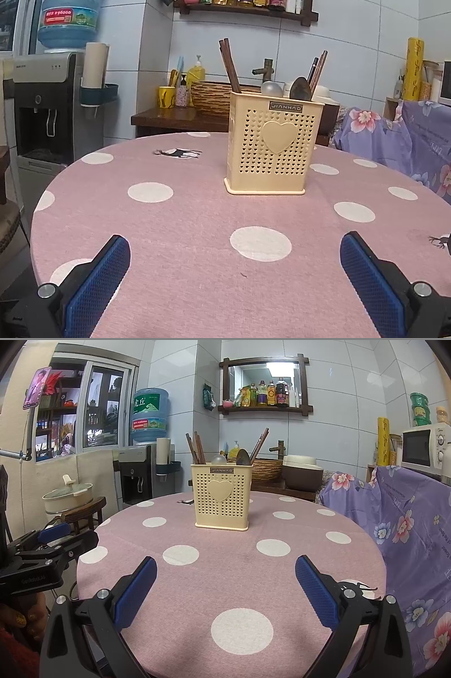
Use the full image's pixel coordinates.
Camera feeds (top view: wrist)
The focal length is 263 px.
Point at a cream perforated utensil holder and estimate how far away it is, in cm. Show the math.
Position in the image: (271, 147)
Edge pixels: (228, 142), (313, 148)
Size in pixels = √((313 - 228)² + (148 - 142)²) = 85 px
True size ≈ 13.5 cm
Depth = focal length × true size / size in pixels = 263 × 13.5 / 85 = 41.8 cm
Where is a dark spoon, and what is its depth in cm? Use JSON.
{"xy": [299, 88], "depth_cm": 41.6}
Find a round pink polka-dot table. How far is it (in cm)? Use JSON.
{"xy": [191, 279], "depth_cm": 22.3}
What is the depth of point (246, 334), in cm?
16.9
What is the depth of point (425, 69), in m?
1.092
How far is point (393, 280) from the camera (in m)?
0.069
